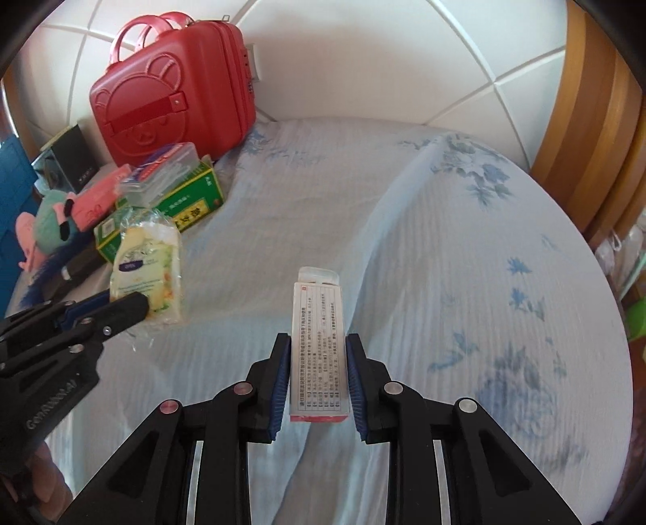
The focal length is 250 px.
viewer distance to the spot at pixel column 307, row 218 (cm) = 24
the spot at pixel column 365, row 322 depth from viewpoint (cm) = 17
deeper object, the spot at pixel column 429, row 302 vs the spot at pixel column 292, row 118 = spot at pixel column 292, row 118
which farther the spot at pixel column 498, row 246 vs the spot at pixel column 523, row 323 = spot at pixel column 498, row 246
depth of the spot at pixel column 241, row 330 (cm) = 18
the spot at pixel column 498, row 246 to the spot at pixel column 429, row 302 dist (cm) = 12
